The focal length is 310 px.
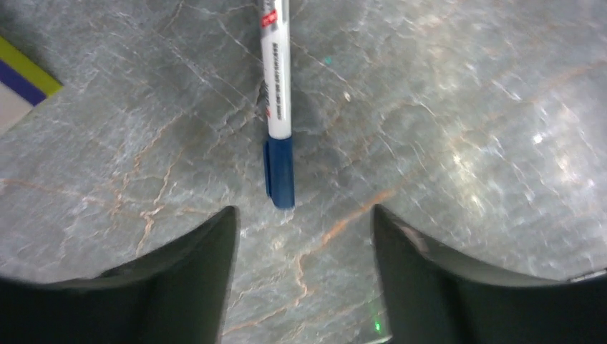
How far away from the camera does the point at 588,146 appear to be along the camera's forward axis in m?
0.166

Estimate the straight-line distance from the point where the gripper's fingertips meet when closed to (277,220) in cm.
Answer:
3.5

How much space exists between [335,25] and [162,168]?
0.103 metres

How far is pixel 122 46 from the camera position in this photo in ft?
0.382

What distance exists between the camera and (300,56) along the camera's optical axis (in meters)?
0.125

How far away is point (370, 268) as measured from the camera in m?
0.214

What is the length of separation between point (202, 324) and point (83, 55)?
0.109m

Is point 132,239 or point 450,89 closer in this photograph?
point 450,89

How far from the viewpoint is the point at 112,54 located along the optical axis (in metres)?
0.118

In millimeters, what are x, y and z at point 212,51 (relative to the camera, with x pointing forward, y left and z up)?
(121, 38, 48)

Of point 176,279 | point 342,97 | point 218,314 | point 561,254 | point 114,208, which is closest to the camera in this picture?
point 176,279

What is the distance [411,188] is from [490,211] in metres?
0.060

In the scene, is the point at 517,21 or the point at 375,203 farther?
the point at 375,203

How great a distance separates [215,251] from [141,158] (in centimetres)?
6.8

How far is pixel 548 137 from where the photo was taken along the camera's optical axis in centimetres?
16.0

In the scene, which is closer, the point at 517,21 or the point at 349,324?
the point at 517,21

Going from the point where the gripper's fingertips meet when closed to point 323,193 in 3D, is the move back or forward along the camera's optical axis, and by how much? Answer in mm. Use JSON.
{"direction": "forward", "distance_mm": 20}

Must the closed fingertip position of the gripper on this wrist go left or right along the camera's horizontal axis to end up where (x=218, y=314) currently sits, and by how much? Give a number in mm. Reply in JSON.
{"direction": "left", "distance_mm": 31}

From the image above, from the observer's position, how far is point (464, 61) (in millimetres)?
132

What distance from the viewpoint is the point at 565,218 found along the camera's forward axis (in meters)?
0.201

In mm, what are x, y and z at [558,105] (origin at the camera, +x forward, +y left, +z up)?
(149, -122, 33)

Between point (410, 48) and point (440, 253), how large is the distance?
3.29 inches

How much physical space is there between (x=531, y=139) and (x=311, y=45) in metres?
0.126

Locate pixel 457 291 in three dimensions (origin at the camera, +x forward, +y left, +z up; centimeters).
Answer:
(6.2, -3.0, -2.4)

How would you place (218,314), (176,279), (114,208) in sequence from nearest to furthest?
(176,279), (218,314), (114,208)

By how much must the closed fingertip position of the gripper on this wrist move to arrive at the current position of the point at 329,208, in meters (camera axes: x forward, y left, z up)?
(0.028, -0.014, -0.002)

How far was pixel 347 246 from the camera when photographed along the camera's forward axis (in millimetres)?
198
